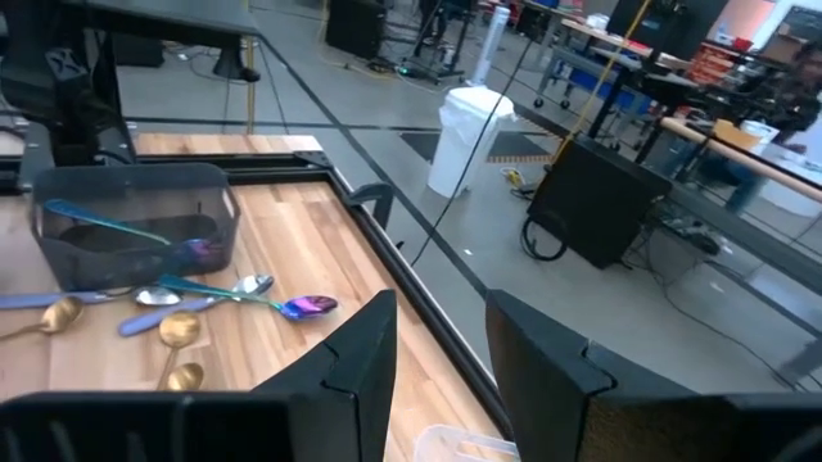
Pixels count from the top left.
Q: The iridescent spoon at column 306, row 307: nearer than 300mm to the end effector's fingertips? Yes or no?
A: no
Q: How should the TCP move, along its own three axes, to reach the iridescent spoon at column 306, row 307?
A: left: 135mm, down: 204mm and forward: 342mm
